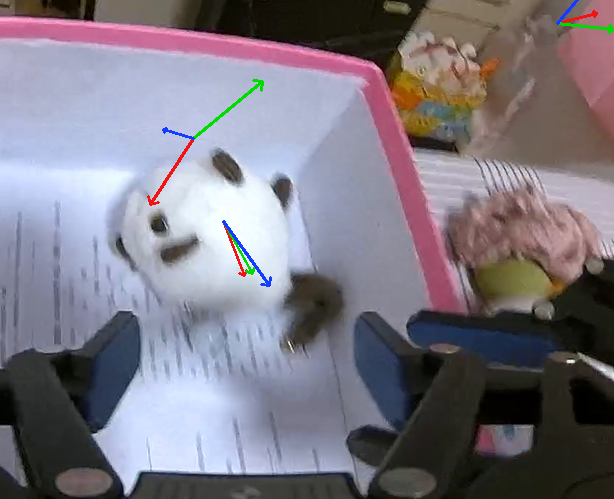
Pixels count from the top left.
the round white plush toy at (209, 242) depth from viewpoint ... 23.0 centimeters
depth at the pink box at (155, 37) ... 21.0 centimeters
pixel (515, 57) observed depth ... 117.4 centimeters
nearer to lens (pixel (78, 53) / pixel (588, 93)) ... pixel (78, 53)
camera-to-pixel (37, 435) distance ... 6.7 centimeters
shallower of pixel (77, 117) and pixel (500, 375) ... pixel (500, 375)
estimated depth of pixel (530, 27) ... 114.8 centimeters
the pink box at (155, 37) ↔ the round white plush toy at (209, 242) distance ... 8.9 centimeters
